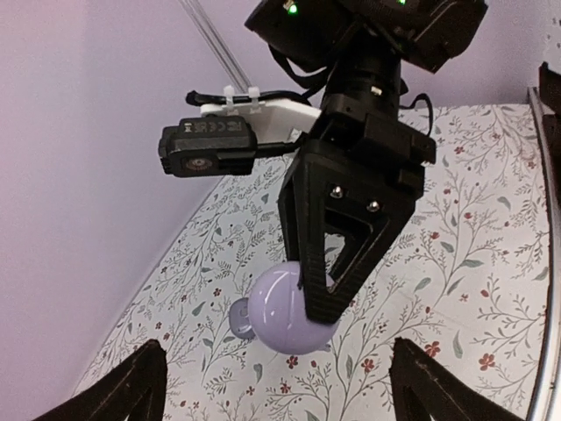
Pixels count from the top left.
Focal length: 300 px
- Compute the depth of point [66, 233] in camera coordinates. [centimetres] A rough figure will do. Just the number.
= 51
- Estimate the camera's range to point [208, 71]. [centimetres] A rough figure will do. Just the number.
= 75
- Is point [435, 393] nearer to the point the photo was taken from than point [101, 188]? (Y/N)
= Y.
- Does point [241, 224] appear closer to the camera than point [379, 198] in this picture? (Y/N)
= N.
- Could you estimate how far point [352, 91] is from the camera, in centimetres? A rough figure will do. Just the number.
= 18
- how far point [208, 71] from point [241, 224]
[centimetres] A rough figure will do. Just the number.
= 45
